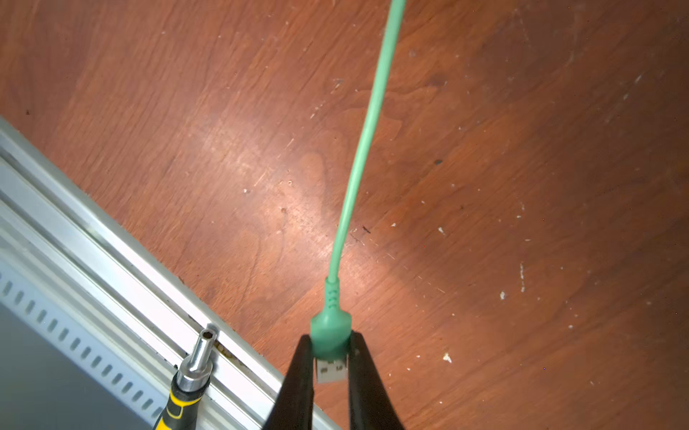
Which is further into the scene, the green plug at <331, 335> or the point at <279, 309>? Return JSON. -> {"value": "point at <279, 309>"}
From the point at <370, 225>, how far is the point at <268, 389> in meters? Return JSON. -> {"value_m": 0.158}
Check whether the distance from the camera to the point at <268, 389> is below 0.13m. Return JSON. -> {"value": false}
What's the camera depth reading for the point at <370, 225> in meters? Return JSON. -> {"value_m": 0.152}
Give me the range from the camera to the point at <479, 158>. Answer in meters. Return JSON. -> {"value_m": 0.135}
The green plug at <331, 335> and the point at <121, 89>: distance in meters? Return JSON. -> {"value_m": 0.184}
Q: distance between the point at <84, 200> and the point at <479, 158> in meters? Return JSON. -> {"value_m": 0.263}
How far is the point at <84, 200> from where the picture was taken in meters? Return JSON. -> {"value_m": 0.174}
